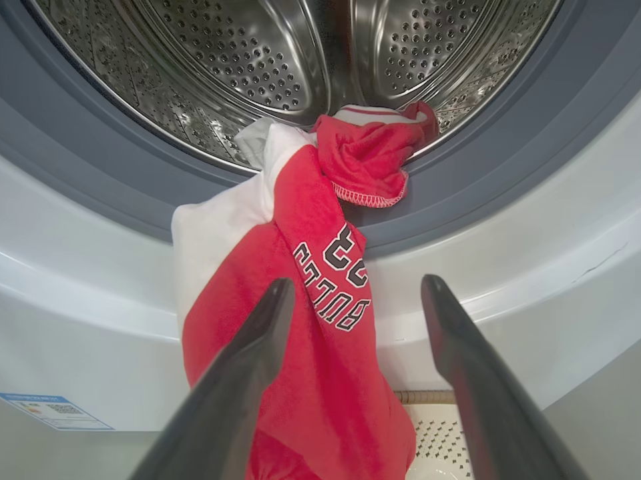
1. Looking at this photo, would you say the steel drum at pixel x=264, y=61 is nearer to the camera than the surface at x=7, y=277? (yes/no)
No
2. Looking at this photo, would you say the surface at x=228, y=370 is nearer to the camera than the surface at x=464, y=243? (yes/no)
Yes
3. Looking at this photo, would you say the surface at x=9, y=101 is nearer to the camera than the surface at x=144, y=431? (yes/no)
Yes
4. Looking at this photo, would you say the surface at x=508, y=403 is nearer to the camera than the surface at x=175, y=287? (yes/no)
Yes
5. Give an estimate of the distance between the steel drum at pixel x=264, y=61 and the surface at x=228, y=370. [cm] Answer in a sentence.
The vector from the steel drum at pixel x=264, y=61 to the surface at x=228, y=370 has a length of 49.9 centimeters.
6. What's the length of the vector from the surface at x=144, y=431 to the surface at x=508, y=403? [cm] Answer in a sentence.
Going straight from the surface at x=144, y=431 to the surface at x=508, y=403 covers 49.6 centimeters.
